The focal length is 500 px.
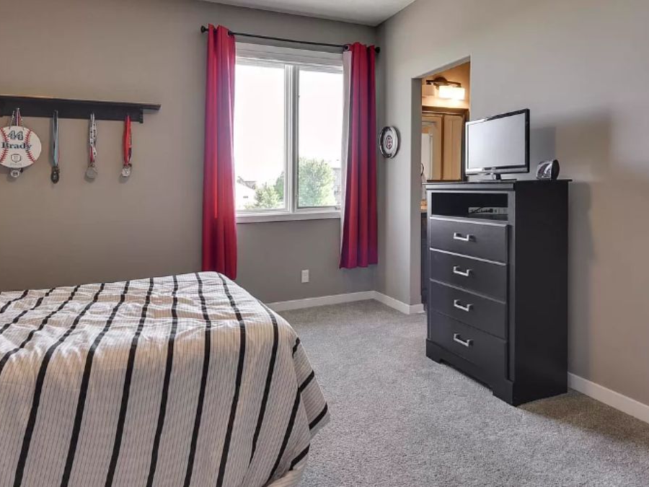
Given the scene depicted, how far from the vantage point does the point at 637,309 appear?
2.37 m

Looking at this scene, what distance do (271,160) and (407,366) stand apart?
225 centimetres

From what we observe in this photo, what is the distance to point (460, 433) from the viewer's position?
2.29 meters

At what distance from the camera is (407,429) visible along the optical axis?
234cm

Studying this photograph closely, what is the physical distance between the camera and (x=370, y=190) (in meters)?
4.66

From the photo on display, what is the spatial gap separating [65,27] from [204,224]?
170 centimetres

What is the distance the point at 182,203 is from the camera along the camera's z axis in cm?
410

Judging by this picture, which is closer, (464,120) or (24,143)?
(24,143)

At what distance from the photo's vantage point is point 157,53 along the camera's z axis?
395cm

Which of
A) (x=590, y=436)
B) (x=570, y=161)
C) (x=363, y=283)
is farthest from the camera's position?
(x=363, y=283)

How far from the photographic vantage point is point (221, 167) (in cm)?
408

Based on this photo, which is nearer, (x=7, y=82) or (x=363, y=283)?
(x=7, y=82)

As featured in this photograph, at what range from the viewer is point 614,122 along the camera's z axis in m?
2.44

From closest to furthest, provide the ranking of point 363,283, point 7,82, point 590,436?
point 590,436, point 7,82, point 363,283

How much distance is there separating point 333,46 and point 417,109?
0.98m

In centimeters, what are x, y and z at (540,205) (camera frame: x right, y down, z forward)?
(113, -20, 259)

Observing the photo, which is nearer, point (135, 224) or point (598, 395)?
point (598, 395)

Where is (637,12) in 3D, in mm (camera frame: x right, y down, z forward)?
(1470, -1082, 2312)

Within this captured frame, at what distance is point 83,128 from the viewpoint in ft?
12.4

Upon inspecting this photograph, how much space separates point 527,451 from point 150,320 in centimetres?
164

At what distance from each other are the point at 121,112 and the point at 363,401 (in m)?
2.79

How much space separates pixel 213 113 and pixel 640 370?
3.35 meters

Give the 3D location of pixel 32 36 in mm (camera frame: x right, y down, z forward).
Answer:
(-2042, -1451, 3595)
